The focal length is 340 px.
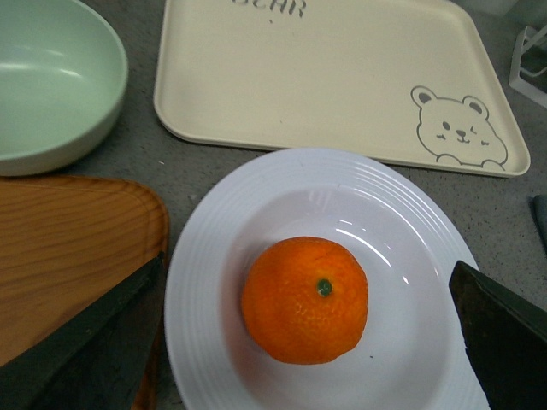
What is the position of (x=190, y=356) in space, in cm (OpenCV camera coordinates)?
(-4.4, 7.7, 17.8)

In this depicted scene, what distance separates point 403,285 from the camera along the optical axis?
25.4 centimetres

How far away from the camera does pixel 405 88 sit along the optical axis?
0.376 meters

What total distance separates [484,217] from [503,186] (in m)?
0.056

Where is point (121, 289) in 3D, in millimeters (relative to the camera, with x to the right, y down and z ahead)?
(-37, 19, 83)

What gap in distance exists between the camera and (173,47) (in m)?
0.307

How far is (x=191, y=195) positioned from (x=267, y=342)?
12.6cm

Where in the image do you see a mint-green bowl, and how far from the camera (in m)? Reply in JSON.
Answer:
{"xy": [50, 84], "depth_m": 0.251}

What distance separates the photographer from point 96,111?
0.795 ft

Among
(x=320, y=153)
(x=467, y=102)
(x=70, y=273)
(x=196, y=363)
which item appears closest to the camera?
(x=196, y=363)

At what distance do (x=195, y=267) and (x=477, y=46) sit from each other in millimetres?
464

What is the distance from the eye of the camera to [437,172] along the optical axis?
1.106ft

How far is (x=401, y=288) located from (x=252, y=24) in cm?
29.5

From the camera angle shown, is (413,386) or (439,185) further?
(439,185)

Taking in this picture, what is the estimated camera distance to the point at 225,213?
0.219 metres

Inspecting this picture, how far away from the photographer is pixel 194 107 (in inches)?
11.26

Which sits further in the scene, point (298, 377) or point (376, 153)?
point (376, 153)

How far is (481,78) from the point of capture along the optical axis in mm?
424

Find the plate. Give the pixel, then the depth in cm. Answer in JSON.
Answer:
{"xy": [402, 248], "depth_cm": 25.8}
